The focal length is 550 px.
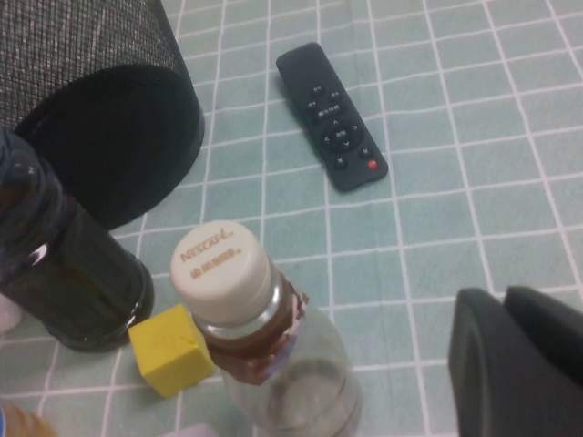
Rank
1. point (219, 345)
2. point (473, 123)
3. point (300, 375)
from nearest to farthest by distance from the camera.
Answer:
point (219, 345) → point (300, 375) → point (473, 123)

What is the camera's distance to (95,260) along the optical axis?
0.33 meters

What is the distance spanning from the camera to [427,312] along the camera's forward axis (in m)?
0.35

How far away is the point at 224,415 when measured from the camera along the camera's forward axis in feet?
1.12

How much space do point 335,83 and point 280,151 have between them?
0.07 meters

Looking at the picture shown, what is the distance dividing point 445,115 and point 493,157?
0.182ft

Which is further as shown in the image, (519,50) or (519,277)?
(519,50)

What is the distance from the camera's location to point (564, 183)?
0.38 metres

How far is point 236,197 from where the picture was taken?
0.44m

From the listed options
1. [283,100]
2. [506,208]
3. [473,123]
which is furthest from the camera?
[283,100]

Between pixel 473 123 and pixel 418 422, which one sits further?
pixel 473 123

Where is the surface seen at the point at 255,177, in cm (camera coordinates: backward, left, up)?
(-44.6, 2.8, 4.3)

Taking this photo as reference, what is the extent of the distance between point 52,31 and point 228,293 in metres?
0.25

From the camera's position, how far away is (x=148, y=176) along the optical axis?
441 millimetres

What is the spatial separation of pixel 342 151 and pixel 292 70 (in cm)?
10.0

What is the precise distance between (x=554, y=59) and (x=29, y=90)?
38.5 cm

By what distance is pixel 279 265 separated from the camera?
394 mm

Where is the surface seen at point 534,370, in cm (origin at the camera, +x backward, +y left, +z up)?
(-8.0, -3.5, -2.0)

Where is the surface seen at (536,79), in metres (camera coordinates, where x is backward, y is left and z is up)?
(-0.432, -0.191, 0.117)

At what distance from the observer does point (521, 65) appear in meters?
0.44

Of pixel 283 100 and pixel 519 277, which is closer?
pixel 519 277

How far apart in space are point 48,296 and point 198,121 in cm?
21.2

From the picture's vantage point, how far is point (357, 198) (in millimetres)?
410
